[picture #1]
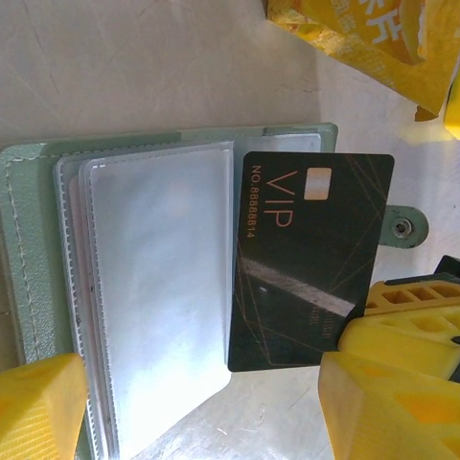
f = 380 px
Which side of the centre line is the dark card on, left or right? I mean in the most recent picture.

Right.

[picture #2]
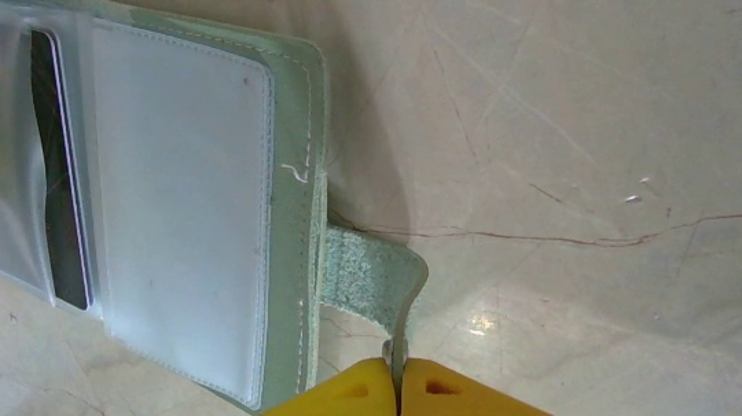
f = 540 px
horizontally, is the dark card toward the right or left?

Left.

